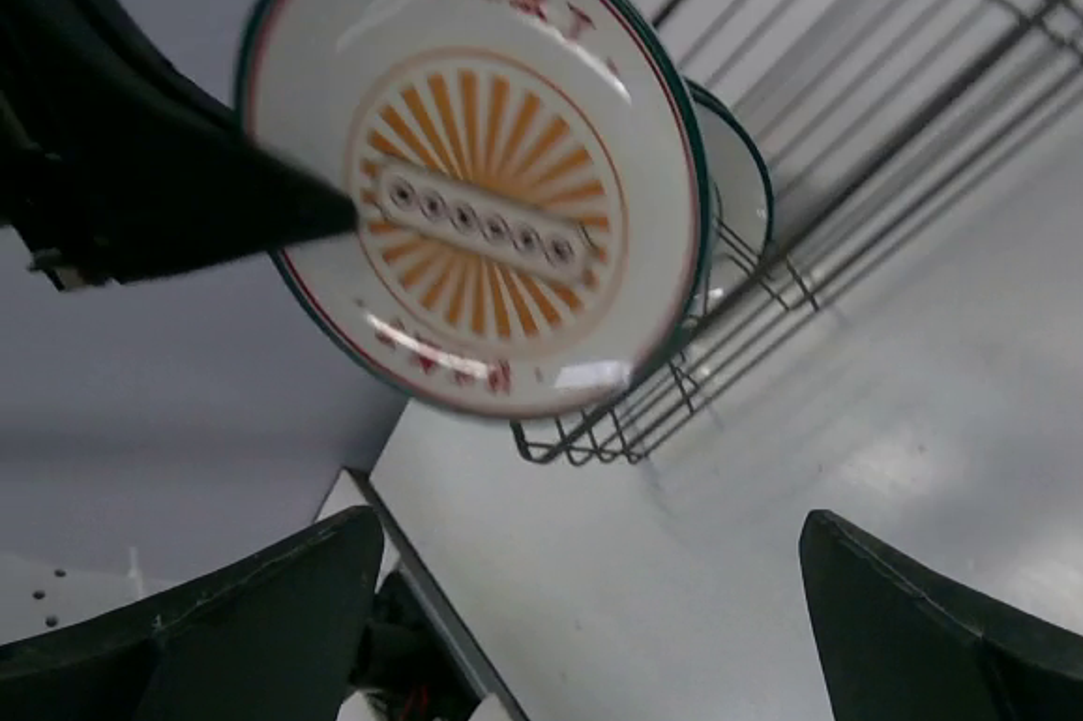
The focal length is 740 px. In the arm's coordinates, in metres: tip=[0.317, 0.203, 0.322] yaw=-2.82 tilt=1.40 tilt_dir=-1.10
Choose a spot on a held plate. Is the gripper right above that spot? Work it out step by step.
Held plate: pixel (478, 191)
Going straight down, the gripper lands at: (1019, 682)
Error right in the picture ≈ -0.061 m
Error up in the picture ≈ 0.136 m
Picture right, in the arm's axes = (cos(yaw), sin(yaw)) = (cos(-2.82), sin(-2.82)) = (-0.949, -0.316)
Picture up, in the arm's axes = (-sin(yaw), cos(yaw)) = (0.316, -0.949)
Move = error right * picture right + error up * picture up = -0.061 * (-0.949, -0.316) + 0.136 * (0.316, -0.949) = (0.101, -0.110) m
New position = tip + move = (0.317, 0.203) + (0.101, -0.110) = (0.418, 0.093) m
Length of the move = sqrt(0.101^2 + (-0.110)^2) = 0.149 m
Lined up (within 0.02 m)? 0.149 >= 0.02, so no
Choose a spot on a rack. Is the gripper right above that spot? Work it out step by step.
Rack: pixel (900, 154)
Going straight down, the gripper lands at: (1019, 682)
Error right in the picture ≈ 0.009 m (as if seen from straight overhead; perspective puts the point's pixel left of the landing spot)
Error up in the picture ≈ 0.319 m
Picture right, in the arm's axes = (cos(yaw), sin(yaw)) = (cos(-2.82), sin(-2.82)) = (-0.949, -0.316)
Picture up, in the arm's axes = (-sin(yaw), cos(yaw)) = (0.316, -0.949)
Move = error right * picture right + error up * picture up = 0.009 * (-0.949, -0.316) + 0.319 * (0.316, -0.949) = (0.092, -0.306) m
New position = tip + move = (0.317, 0.203) + (0.092, -0.306) = (0.409, -0.103) m
Length of the move = sqrt(0.092^2 + (-0.306)^2) = 0.320 m
Lined up (within 0.02 m)? 0.320 >= 0.02, so no
